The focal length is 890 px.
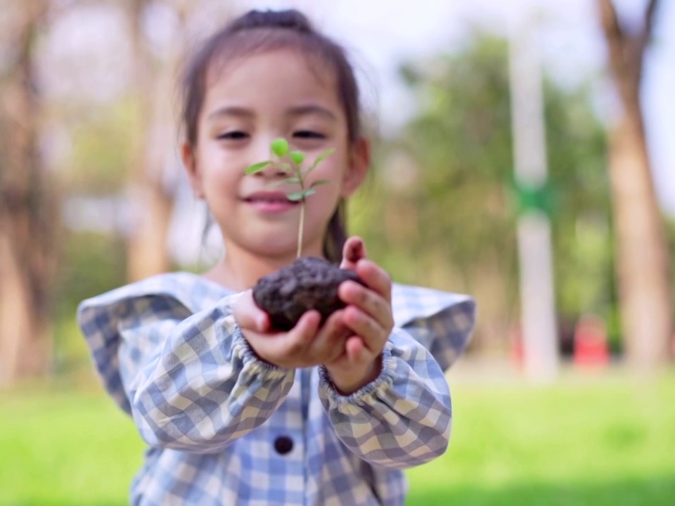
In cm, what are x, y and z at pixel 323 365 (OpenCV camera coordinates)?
(-2, 19, 149)

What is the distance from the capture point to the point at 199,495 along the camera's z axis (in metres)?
1.85

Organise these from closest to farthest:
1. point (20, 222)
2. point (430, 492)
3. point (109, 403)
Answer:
point (430, 492) < point (109, 403) < point (20, 222)

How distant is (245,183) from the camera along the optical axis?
6.19 ft

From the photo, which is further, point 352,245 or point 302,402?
point 302,402

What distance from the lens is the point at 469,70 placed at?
87.8 ft

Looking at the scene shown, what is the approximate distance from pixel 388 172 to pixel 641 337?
16030 mm

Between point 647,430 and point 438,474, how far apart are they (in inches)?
67.5

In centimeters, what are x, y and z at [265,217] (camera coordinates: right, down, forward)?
(-15, -8, 189)

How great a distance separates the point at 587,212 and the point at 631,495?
28.1 m

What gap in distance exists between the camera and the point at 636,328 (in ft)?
41.2

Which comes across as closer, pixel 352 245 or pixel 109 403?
pixel 352 245

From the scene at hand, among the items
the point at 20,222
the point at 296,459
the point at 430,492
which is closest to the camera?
the point at 296,459

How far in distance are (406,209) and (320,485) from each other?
27.3m

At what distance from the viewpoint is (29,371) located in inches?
687

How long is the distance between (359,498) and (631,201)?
11171 millimetres

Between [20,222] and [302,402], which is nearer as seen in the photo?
[302,402]

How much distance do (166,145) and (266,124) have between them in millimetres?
11551

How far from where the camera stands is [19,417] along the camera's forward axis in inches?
312

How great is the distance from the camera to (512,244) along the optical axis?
29.9 m

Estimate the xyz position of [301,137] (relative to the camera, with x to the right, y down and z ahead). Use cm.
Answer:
(-8, -25, 189)

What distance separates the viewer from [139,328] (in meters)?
1.95

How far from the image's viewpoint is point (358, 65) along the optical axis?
2.29 metres
